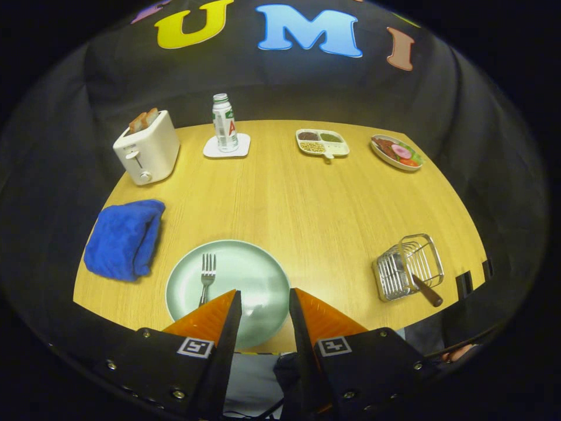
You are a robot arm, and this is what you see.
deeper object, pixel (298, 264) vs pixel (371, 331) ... Pixel (298, 264)
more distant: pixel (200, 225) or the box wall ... Box wall not found
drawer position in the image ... Drawer not visible
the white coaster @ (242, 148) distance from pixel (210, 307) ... 47.7 cm
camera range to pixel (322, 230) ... 34.1 cm
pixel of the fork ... (207, 278)
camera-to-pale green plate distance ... 26.8 cm
